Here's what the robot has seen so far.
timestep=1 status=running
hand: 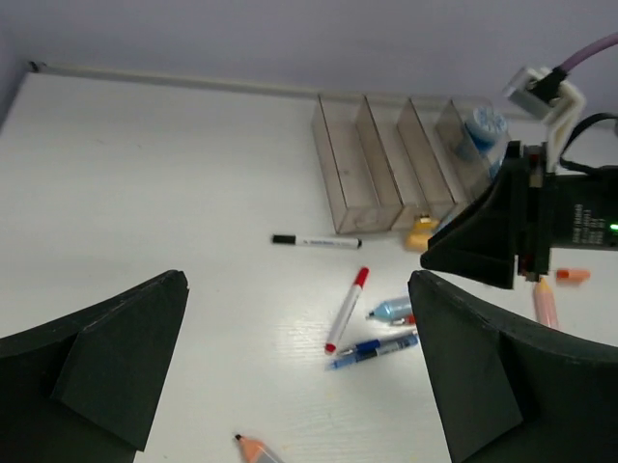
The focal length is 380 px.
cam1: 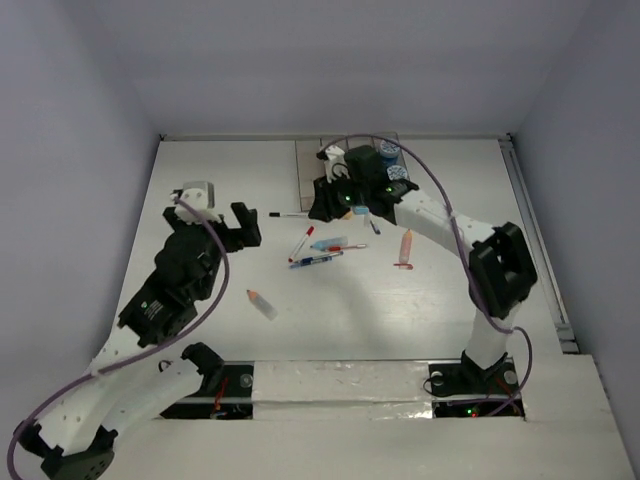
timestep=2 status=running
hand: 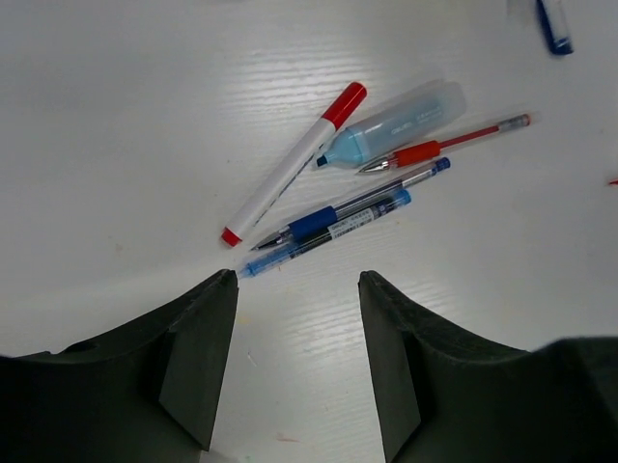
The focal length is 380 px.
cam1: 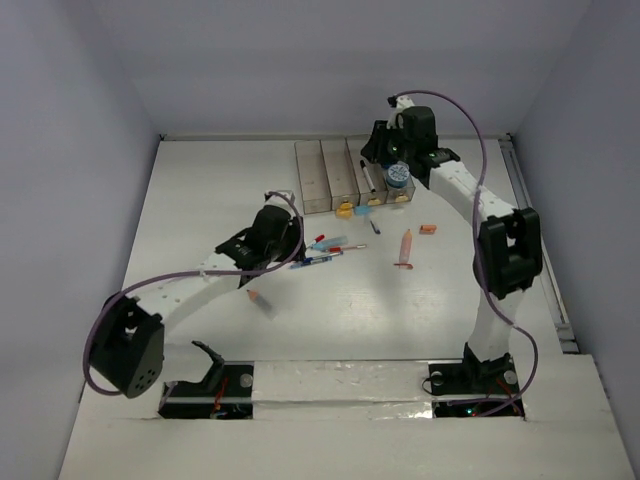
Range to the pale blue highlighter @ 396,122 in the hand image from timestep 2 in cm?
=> 22.7 cm.
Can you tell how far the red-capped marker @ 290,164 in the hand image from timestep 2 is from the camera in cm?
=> 22.2 cm.
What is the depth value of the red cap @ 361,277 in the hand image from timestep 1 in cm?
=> 49.3 cm.
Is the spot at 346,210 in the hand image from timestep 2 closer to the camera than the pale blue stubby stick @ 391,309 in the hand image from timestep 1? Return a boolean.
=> True
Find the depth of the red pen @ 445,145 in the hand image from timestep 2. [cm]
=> 24.4 cm.
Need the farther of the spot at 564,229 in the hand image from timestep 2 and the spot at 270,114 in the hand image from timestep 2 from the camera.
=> The spot at 564,229 in the hand image from timestep 2.
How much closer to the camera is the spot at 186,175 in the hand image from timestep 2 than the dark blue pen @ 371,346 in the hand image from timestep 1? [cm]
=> 23.3 cm.
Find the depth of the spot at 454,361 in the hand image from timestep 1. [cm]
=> 10.7 cm.
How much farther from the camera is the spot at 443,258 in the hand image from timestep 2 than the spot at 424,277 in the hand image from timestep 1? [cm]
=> 11.9 cm.
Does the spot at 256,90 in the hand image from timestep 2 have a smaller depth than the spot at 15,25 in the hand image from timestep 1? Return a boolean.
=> True
